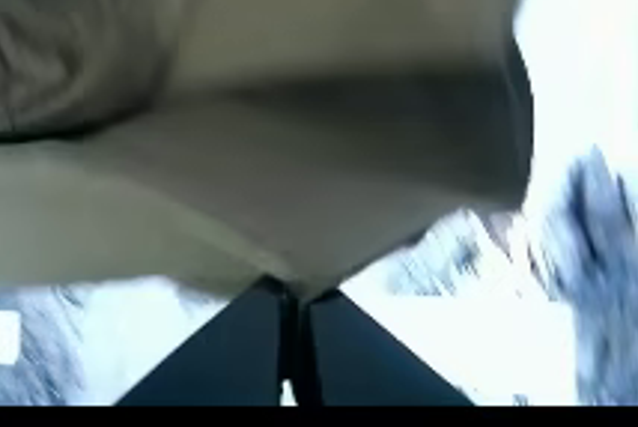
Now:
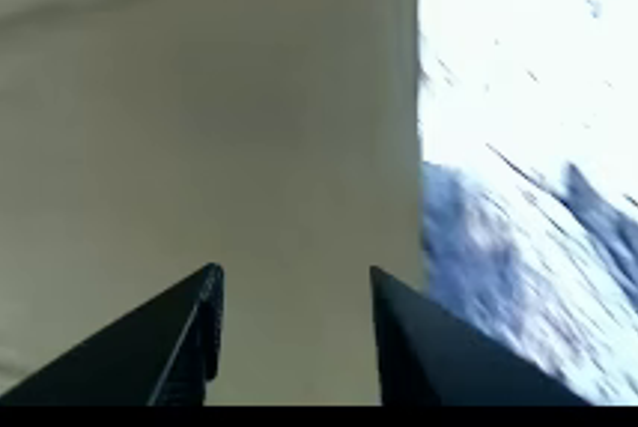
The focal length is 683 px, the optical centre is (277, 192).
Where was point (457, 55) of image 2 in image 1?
[611, 22]
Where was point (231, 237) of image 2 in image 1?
[377, 220]
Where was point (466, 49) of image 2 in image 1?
[620, 16]
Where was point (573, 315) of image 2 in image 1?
out of view
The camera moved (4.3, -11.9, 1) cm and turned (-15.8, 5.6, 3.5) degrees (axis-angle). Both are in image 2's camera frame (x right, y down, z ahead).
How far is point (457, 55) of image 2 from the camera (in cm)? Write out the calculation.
In image 1: (611, 22)
Lens distortion: small
With the camera's turn undone = (611, 22) rotated by (15.8, -5.6, -3.5) degrees = (548, -206)
Disparity in y = -206 - 55 = -261 px
Pixels from centre = -206 - 192 = -398 px
Depth = (focal length × move down - pixels from centre × move ahead) / disparity = (683 × (-11.9) - (-398) × 1) / (-261) = (-8127.7 - (-398)) / (-261) = -7729.7 / (-261) = 29.6 cm
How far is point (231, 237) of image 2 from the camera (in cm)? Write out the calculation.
In image 1: (377, 220)
Lens distortion: small
With the camera's turn undone = (377, 220) rotated by (15.8, -5.6, -3.5) degrees = (307, 25)
Disparity in y = 25 - 237 = -212 px
Pixels from centre = 25 - 192 = -167 px
Depth = (focal length × move down - pixels from centre × move ahead) / disparity = (683 × (-11.9) - (-167) × 1) / (-212) = (-8127.7 - (-167)) / (-212) = -7960.7 / (-212) = 37.6 cm
